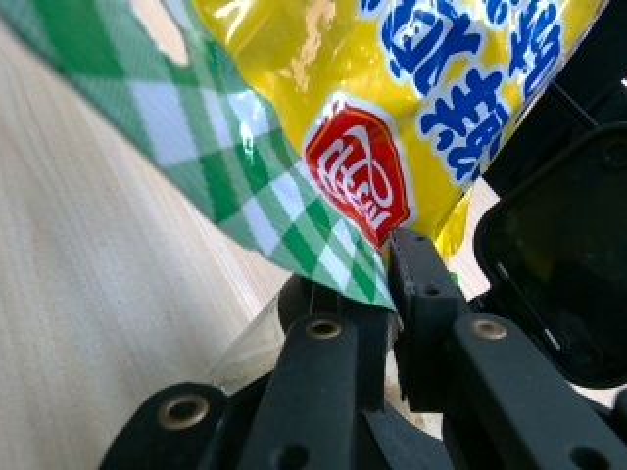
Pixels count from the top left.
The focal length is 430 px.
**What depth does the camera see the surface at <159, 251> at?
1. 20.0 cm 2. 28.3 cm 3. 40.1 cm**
1

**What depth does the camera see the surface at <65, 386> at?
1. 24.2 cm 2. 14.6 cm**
2

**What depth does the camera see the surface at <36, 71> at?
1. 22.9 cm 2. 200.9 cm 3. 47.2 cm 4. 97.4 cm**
1

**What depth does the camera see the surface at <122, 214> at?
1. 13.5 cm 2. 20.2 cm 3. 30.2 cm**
2

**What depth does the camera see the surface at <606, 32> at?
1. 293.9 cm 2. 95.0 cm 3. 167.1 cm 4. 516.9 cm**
3

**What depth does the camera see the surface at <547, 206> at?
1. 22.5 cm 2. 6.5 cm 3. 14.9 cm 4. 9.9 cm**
3

